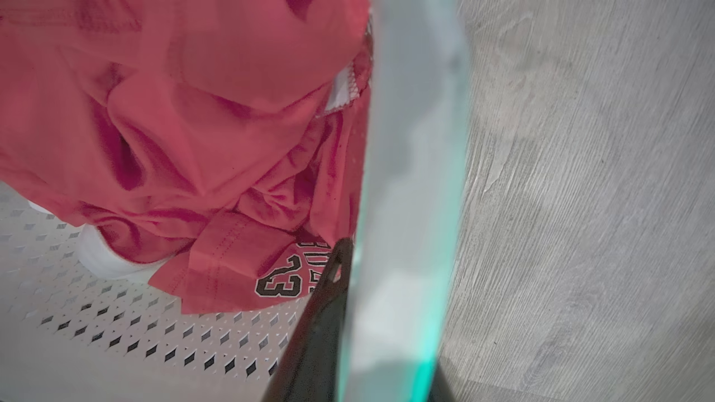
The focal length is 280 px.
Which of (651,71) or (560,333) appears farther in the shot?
(560,333)

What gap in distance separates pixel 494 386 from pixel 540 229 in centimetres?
22.6

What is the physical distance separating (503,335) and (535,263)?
10.2 cm

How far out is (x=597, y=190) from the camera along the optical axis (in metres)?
0.286

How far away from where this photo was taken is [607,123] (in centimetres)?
26.9

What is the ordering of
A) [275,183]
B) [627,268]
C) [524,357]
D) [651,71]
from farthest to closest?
[524,357], [627,268], [651,71], [275,183]

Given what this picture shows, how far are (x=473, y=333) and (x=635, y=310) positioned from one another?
0.190 m

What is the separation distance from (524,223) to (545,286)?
83 mm

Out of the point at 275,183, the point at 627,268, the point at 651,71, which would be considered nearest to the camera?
the point at 275,183

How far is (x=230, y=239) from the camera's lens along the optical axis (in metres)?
0.198

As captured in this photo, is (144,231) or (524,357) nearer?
(144,231)

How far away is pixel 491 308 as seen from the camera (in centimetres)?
33.3

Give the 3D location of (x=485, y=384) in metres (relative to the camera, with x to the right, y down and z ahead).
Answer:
(0.175, 0.248, 0.363)

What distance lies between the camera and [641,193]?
0.918 ft

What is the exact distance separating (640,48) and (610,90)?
45 millimetres

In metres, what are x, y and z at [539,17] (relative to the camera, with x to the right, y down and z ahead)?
(0.177, -0.176, 0.255)

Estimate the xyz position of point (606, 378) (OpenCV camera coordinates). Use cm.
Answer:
(32.2, 22.7, 33.4)

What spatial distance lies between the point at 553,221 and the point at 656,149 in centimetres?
12.2

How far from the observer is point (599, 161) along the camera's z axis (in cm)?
27.9

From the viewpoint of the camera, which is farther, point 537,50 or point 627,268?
point 627,268

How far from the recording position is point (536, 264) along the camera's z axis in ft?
1.032

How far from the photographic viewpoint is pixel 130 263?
202 millimetres

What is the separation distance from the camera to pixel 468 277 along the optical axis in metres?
0.330
